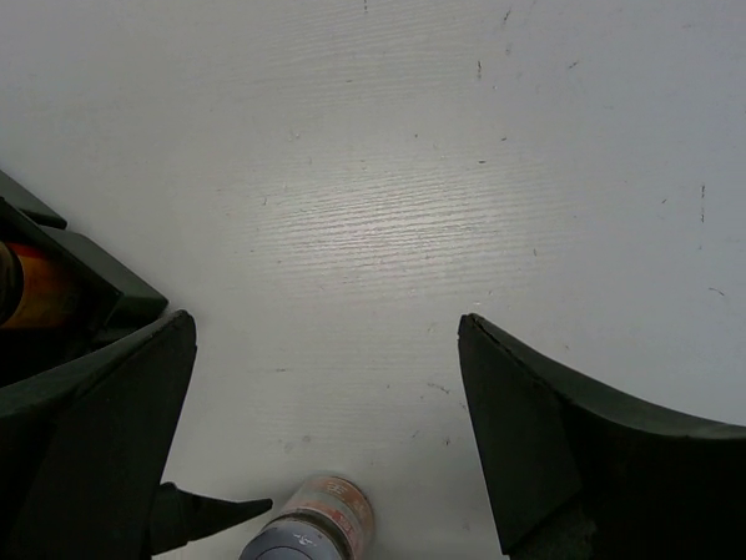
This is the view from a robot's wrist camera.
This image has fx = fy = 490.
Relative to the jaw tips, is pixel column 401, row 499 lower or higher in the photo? lower
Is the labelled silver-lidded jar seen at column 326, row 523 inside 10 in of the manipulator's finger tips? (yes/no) yes
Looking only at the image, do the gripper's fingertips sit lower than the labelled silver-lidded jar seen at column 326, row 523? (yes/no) no
